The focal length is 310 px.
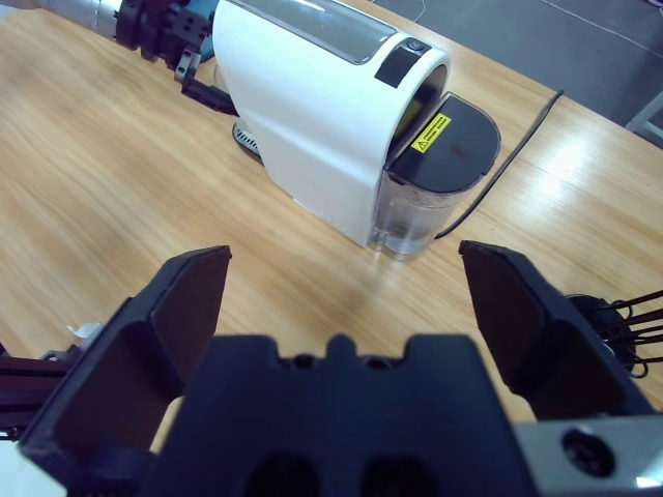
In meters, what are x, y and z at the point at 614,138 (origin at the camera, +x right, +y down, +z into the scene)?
(0.430, -0.196, 0.470)

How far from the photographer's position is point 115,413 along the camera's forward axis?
2.56 inches

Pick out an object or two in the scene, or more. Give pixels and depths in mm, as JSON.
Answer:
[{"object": "machine", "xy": [320, 115], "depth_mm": 253}]

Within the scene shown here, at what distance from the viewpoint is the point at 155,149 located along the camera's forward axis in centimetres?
46.4

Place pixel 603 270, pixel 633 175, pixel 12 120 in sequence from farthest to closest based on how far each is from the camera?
pixel 12 120, pixel 633 175, pixel 603 270

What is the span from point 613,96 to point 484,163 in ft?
6.145

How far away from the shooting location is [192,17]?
1.123 ft

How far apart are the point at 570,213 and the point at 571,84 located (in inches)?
61.74

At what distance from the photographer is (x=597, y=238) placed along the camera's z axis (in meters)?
0.413

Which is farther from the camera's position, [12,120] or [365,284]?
[12,120]

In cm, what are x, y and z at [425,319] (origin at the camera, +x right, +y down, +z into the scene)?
(10.5, 6.9, 37.8)

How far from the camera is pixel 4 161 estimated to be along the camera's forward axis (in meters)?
0.461

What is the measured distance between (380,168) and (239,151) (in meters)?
0.291

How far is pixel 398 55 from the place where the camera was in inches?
8.65

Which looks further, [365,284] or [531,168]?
[531,168]

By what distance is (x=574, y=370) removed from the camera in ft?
0.229

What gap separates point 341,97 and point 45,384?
34.9cm

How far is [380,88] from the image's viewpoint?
0.219 metres
